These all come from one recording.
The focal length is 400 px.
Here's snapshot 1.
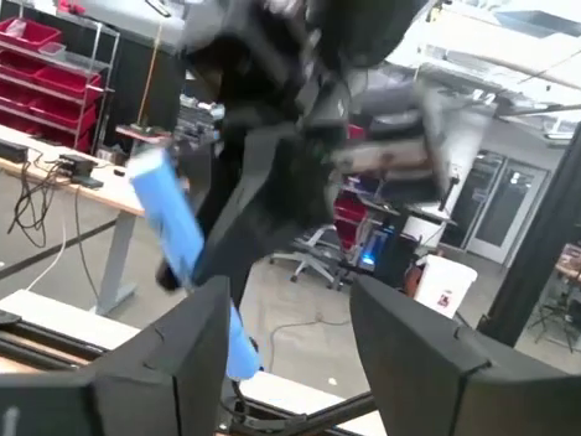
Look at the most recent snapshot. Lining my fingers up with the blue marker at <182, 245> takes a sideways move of 42 mm left.
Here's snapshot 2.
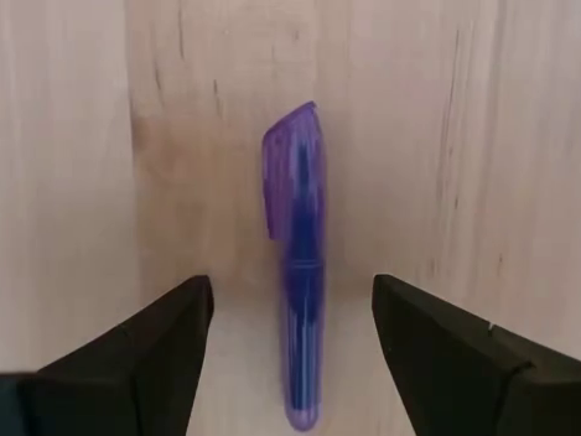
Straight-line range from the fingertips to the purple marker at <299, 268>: 17 mm.
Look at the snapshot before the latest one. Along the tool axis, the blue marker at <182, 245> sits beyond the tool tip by 61 mm.
